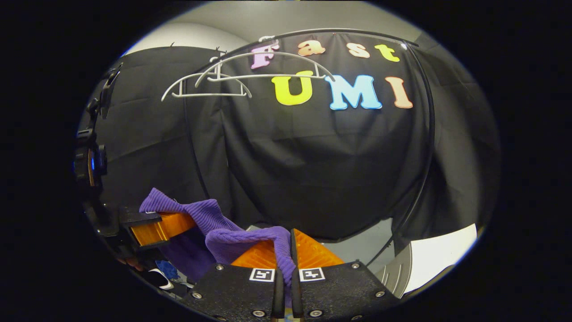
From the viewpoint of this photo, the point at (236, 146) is 1.02 meters away.
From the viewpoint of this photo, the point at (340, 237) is 1.07 meters away.
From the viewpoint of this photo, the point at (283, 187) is 0.99 meters away.
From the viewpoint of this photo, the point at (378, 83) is 0.65 meters away.
